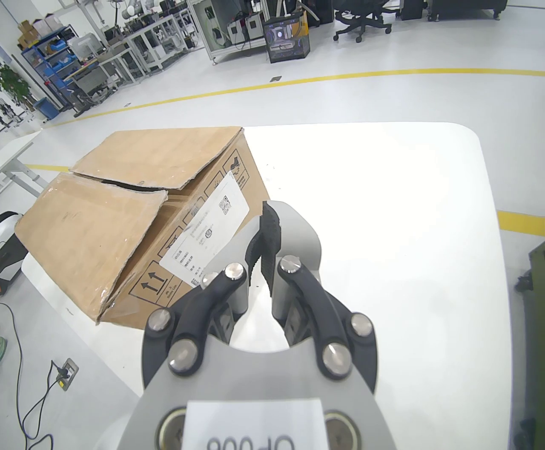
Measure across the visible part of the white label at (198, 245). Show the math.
Actual span ≈ 12.5 cm
Edges: (176, 276), (240, 190)
Span in the image = √((240 - 176)² + (276 - 190)²) = 107 px
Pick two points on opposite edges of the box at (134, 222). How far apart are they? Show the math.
Actual span ≈ 24.5 cm
Edges: (58, 285), (243, 134)
Span in the image = √((243 - 58)² + (285 - 134)²) = 239 px
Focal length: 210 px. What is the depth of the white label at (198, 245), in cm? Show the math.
Distance = focal length × actual span / span in the image = 210 × 12.5 / 107 = 24.5 cm
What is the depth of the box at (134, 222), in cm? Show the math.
Distance = focal length × actual span / span in the image = 210 × 24.5 / 239 = 21.5 cm
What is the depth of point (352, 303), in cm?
24.9
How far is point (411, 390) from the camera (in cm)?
18.6
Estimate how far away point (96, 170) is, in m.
0.294
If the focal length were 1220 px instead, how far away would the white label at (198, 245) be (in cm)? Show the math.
Distance = focal length × actual span / span in the image = 1220 × 12.5 / 107 = 142.5 cm
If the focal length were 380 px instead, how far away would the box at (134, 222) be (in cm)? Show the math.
Distance = focal length × actual span / span in the image = 380 × 24.5 / 239 = 39.0 cm
